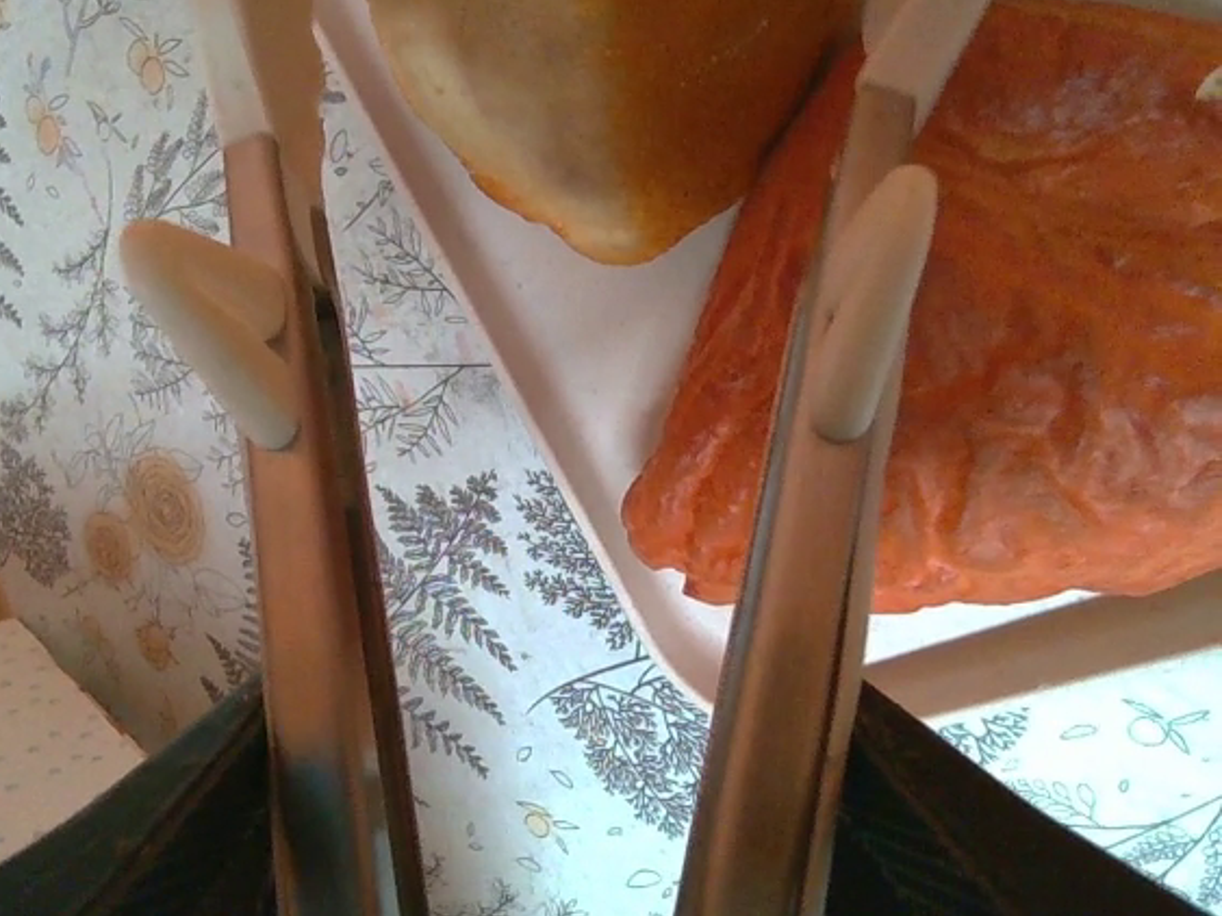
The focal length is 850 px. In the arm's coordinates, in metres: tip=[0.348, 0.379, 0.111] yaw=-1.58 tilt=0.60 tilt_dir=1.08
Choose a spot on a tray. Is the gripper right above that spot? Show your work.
Tray: at (587, 337)
Where the gripper would land: (548, 698)
Offset right in the image ≈ -0.044 m, ignoring height (the point only appears right of the landing spot because of the viewpoint)
Offset up in the image ≈ 0.030 m
Image right, in the arm's axes = (cos(yaw), sin(yaw)) = (cos(-1.58), sin(-1.58)) = (-0.009, -1.000)
Image up, in the arm's axes = (-sin(yaw), cos(yaw)) = (1.000, -0.009)
Move = offset right × image right + offset up × image up = -0.044 × (-0.009, -1.000) + 0.030 × (1.000, -0.009) = (0.030, 0.044) m
Target = tip + move = (0.348, 0.379) + (0.030, 0.044) = (0.378, 0.423) m
Length of the move = √(0.030² + 0.044²) = 0.053 m
Lined up (within 0.02 m)? 0.053 ≥ 0.02, so no
